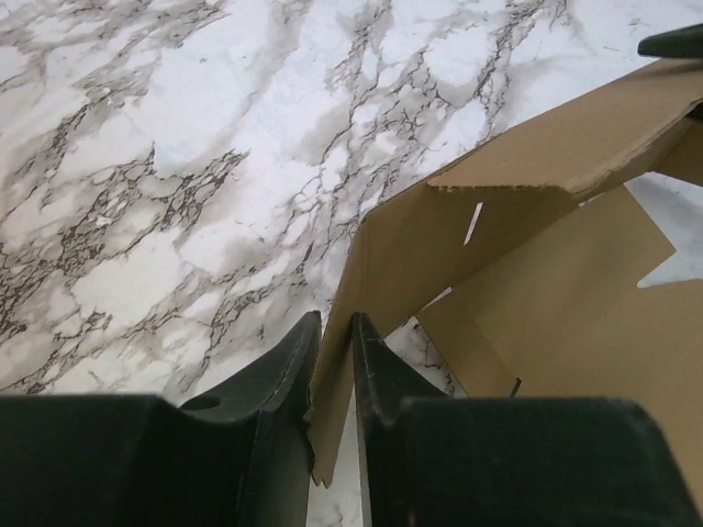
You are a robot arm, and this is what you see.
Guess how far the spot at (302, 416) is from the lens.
101 millimetres
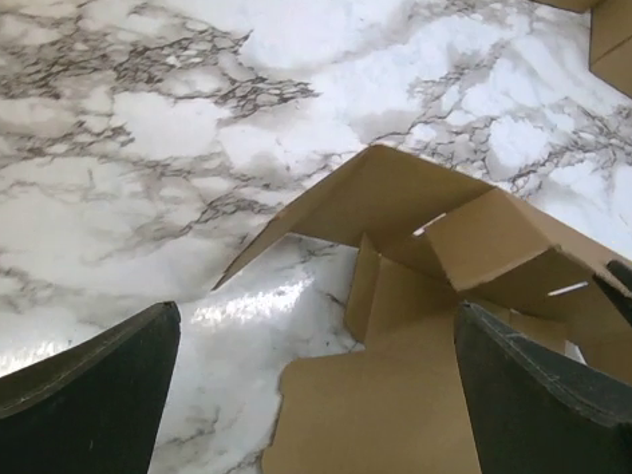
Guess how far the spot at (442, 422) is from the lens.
314 millimetres
